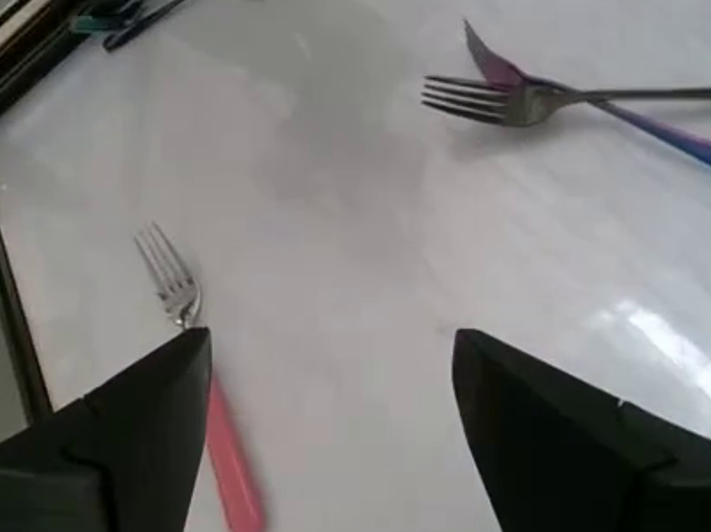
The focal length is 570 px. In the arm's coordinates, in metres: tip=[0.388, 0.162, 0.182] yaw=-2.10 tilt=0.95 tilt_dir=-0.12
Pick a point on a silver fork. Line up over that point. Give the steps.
Silver fork: at (175, 285)
Spot straight below the gripper: (510, 467)
Error right in the image ≈ -0.187 m
Error up in the image ≈ 0.124 m
Image right, in the arm's axes = (cos(yaw), sin(yaw)) = (cos(-2.10), sin(-2.10)) = (-0.505, -0.863)
Image up, in the arm's axes = (-sin(yaw), cos(yaw)) = (0.863, -0.505)
Move = error right * image right + error up * image up = -0.187 * (-0.505, -0.863) + 0.124 * (0.863, -0.505) = (0.201, 0.099) m
New position = tip + move = (0.388, 0.162) + (0.201, 0.099) = (0.589, 0.261) m
Length of the move = sqrt(0.201^2 + 0.099^2) = 0.224 m
Already lined up (within 0.02 m)? 0.224 >= 0.02, so no
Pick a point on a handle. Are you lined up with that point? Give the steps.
Handle: at (243, 506)
Spot straight below the gripper: (510, 467)
Error right in the image ≈ -0.129 m
Error up in the image ≈ -0.013 m
Image right, in the arm's axes = (cos(yaw), sin(yaw)) = (cos(-2.10), sin(-2.10)) = (-0.505, -0.863)
Image up, in the arm's axes = (-sin(yaw), cos(yaw)) = (0.863, -0.505)
Move = error right * image right + error up * image up = -0.129 * (-0.505, -0.863) + (-0.013) * (0.863, -0.505) = (0.054, 0.118) m
New position = tip + move = (0.388, 0.162) + (0.054, 0.118) = (0.442, 0.280) m
Length of the move = sqrt(0.054^2 + 0.118^2) = 0.130 m
Lined up (within 0.02 m)? 0.130 >= 0.02, so no
